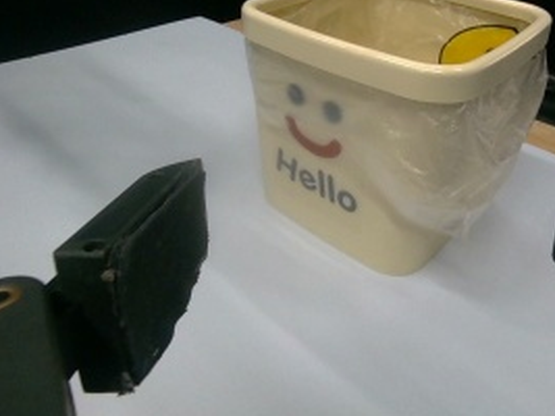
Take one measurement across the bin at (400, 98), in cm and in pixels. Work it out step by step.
Actual size ≈ 16.4 cm
Edges: (255, 91), (516, 152)
Size in pixels = √((516 − 255)² + (152 − 91)²) = 268 px
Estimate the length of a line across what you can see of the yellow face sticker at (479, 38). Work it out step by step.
Actual size ≈ 5.2 cm
Edges: (438, 59), (503, 27)
Size in pixels = √((503 − 438)² + (59 − 27)²) = 72 px
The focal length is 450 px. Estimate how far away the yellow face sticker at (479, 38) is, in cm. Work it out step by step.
Depth = focal length × actual size ÷ size in pixels = 450 × 5.2 ÷ 72 = 32.5 cm
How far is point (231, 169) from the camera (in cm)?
38.5
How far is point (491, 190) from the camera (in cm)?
26.0
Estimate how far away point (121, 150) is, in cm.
39.8
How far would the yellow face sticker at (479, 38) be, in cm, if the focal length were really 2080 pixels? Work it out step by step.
Depth = focal length × actual size ÷ size in pixels = 2080 × 5.2 ÷ 72 = 150.2 cm
